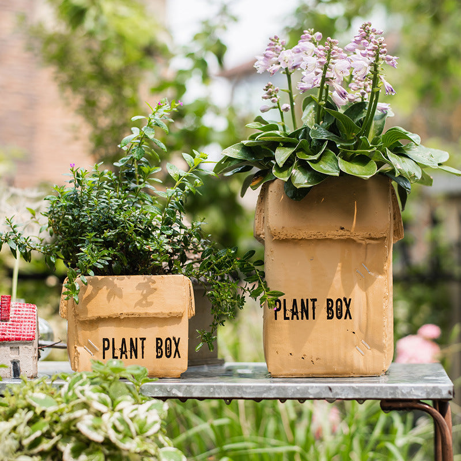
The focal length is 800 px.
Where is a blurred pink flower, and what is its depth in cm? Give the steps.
Position in the image: (419, 346)
Endpoints: (395, 361), (440, 332)
Size in pixels = sqrt((440 - 395)**2 + (361 - 332)**2) = 54 px
Real size ~ 9.5 cm
Distance = focal length * real size / size in pixels = 800 * 9.5 / 54 = 140.7 cm
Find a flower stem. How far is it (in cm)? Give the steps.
Position in the image: (291, 99)
Endpoints: (287, 71), (294, 129)
Size in pixels = sqrt((294 - 287)**2 + (129 - 71)**2) = 58 px
Real size ~ 6.2 cm
Distance = focal length * real size / size in pixels = 800 * 6.2 / 58 = 85.5 cm
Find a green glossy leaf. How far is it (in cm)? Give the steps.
Position in the image: (276, 138)
Endpoints: (257, 136), (297, 141)
Size in pixels = sqrt((297 - 257)**2 + (141 - 136)**2) = 40 px
Real size ~ 4.0 cm
Distance = focal length * real size / size in pixels = 800 * 4.0 / 40 = 80.0 cm
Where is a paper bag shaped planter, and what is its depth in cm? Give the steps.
Position in the image: (329, 276)
Endpoints: (325, 375), (332, 178)
Size in pixels = sqrt((332 - 325)**2 + (375 - 178)**2) = 197 px
Real size ~ 19.7 cm
Distance = focal length * real size / size in pixels = 800 * 19.7 / 197 = 80.0 cm
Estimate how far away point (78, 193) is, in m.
0.813
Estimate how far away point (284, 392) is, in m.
0.740
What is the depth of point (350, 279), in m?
0.798
